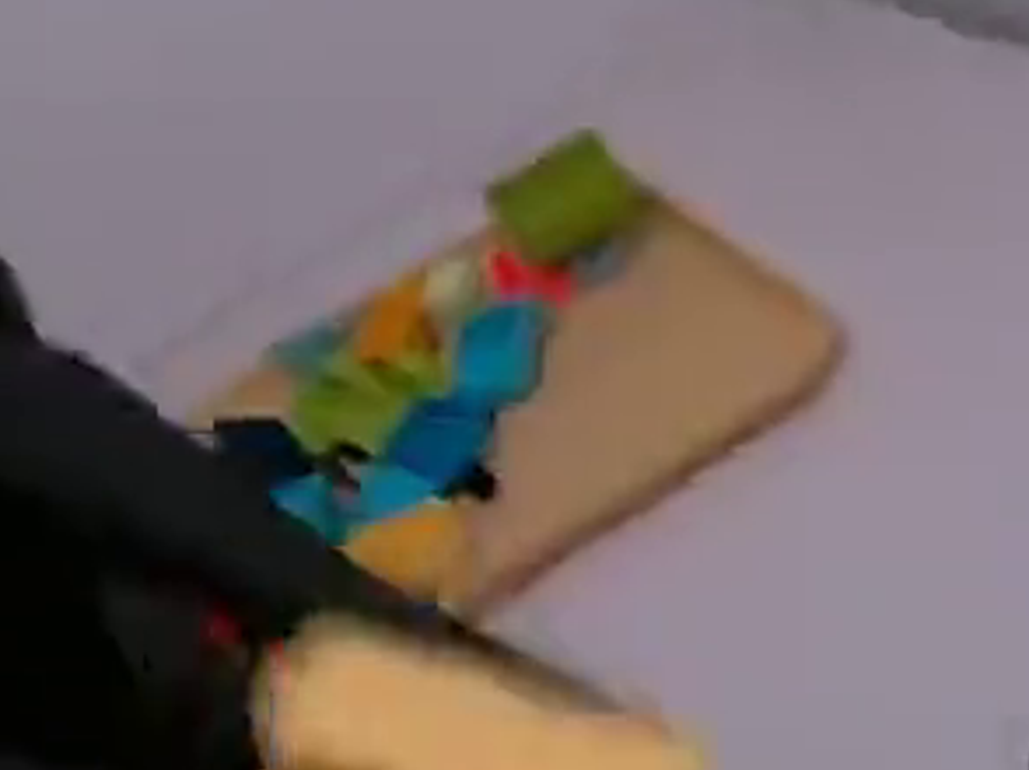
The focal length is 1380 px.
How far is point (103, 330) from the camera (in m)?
0.865
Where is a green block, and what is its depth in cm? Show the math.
Position in the image: (565, 201)
Edge pixels: (509, 236), (620, 169)
Size in pixels = sqrt((620 - 509)**2 + (236 - 169)**2) = 130 px
True size ~ 6.1 cm
Depth = focal length * true size / size in pixels = 1380 * 6.1 / 130 = 64.8 cm
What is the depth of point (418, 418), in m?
0.579
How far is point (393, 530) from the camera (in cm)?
52.4
